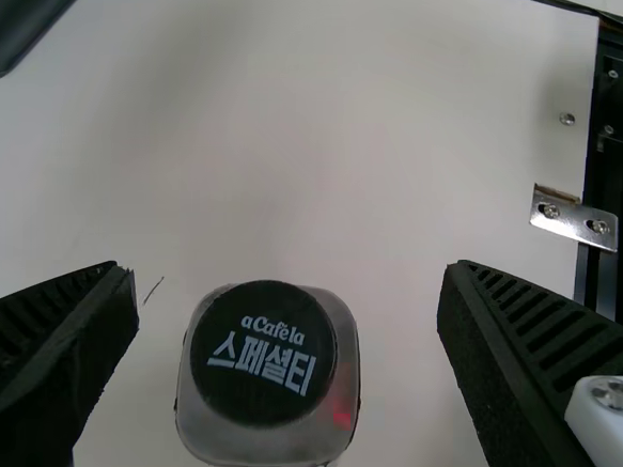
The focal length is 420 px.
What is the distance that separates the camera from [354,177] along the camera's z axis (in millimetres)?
322

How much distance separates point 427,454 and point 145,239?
0.23m

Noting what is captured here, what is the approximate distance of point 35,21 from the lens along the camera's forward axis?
0.35 meters

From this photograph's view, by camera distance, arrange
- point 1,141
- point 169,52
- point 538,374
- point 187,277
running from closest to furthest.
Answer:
point 538,374
point 187,277
point 1,141
point 169,52

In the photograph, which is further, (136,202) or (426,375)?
(136,202)

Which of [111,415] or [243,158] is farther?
[243,158]

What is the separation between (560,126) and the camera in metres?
0.36

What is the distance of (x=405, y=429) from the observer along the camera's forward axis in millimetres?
254

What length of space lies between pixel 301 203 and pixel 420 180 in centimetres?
9.6

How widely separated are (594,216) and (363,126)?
0.644 feet

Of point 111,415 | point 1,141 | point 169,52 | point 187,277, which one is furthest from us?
point 169,52

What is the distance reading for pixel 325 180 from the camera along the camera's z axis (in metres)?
0.32

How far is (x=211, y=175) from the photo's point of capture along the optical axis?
314 mm

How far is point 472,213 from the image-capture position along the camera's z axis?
1.040ft

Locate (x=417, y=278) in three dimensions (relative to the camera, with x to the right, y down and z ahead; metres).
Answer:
(0.075, 0.032, 0.293)

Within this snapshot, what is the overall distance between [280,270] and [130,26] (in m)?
0.26

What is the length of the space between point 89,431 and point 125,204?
149mm

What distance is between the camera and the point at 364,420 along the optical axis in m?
0.25

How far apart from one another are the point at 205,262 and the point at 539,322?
0.23m

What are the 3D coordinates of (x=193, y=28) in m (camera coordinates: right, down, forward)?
(-0.105, -0.183, 0.372)

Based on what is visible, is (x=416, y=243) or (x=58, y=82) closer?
(x=416, y=243)

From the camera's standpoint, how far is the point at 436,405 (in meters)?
0.26

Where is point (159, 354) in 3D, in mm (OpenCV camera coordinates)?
(-96, 76, 262)
